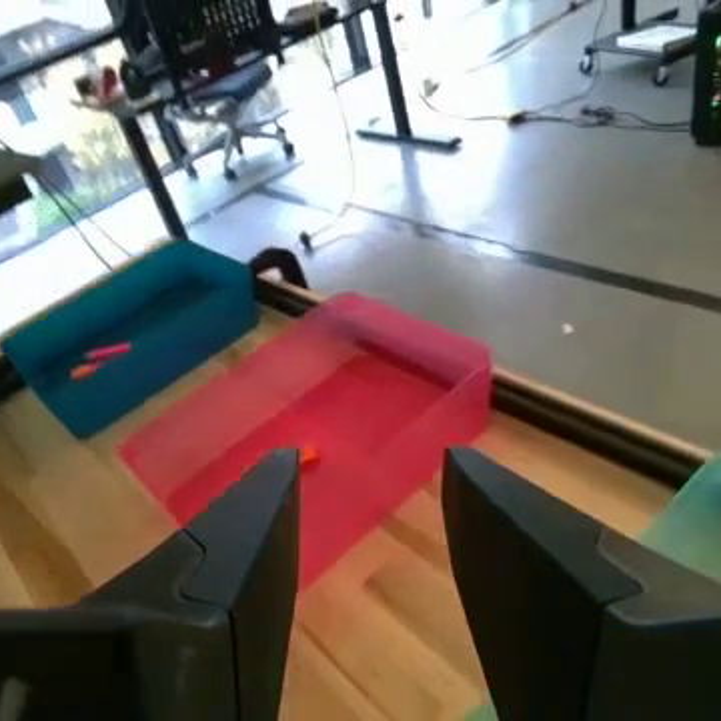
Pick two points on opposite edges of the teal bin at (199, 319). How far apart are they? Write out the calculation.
True size ≈ 27.6 cm
Edges: (37, 395), (236, 263)
Size in pixels = √((236 − 37)² + (395 − 263)²) = 239 px
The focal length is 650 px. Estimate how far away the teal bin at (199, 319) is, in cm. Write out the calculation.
Depth = focal length × true size / size in pixels = 650 × 27.6 / 239 = 75.1 cm
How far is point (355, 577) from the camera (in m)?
0.443
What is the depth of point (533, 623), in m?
0.073
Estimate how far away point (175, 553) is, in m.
0.068
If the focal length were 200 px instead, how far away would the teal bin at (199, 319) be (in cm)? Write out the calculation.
Depth = focal length × true size / size in pixels = 200 × 27.6 / 239 = 23.1 cm
